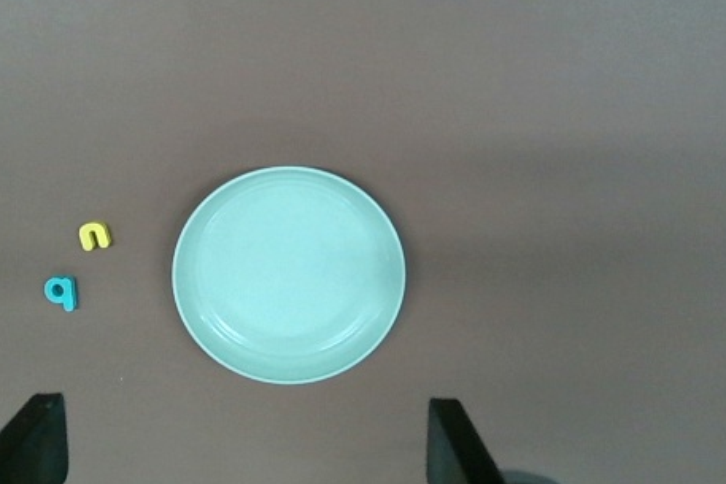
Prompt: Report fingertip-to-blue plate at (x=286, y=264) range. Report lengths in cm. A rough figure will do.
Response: 38

